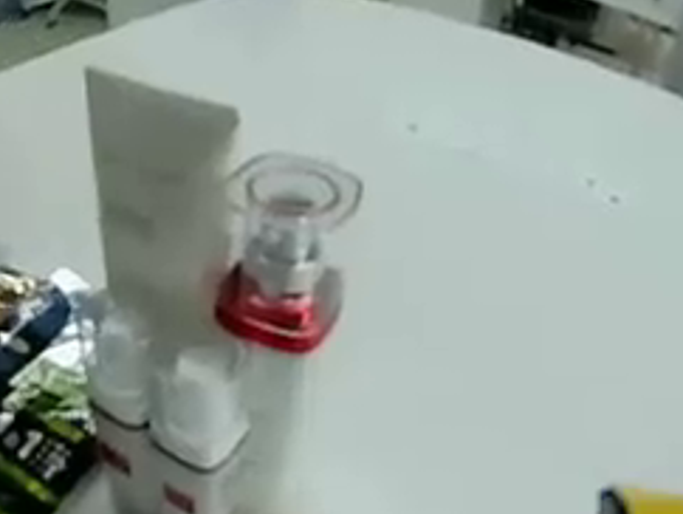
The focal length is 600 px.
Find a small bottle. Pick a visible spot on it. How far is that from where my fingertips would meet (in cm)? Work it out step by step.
Where the fingertips would meet: at (307, 480), depth: about 12.8 cm
Small bottle: at (196, 430), depth: about 18.1 cm
Forward = object depth - fingertip depth = 18.1 - 12.8 = 5.3 cm
Right of the fingertips: about -3.1 cm
Down from the fingertips: about 0.6 cm
Straight-line distance = sqrt(forward^2 + right^2 + down^2) = sqrt(5.3^2 + (-3.1)^2 + 0.6^2) = 6.2 cm
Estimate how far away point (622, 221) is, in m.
0.488
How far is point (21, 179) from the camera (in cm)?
47.3
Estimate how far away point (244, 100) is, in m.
0.629
